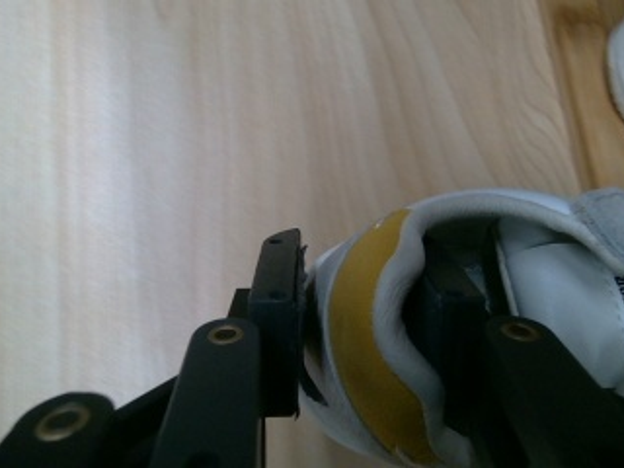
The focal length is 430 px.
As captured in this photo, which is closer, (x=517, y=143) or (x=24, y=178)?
(x=24, y=178)

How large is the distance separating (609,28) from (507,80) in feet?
0.182

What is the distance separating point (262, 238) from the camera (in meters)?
0.159

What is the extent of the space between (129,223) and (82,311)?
1.34 inches

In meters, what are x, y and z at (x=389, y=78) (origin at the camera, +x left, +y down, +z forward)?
(-0.032, -0.065, 0.178)

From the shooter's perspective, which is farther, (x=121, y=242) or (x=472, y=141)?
(x=472, y=141)

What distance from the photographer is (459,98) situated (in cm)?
18.0

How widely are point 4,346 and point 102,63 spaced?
108mm

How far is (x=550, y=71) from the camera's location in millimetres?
188

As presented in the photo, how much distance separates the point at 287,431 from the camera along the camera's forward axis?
148mm

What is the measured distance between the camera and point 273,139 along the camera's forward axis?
0.547ft

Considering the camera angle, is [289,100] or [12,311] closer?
[12,311]

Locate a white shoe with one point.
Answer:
(574,283)

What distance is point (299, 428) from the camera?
0.148m

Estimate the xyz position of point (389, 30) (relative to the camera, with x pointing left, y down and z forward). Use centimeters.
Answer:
(-3.3, -8.8, 18.2)

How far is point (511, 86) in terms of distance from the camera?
184 mm

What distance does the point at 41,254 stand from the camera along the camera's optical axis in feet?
0.486

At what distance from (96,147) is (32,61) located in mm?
43
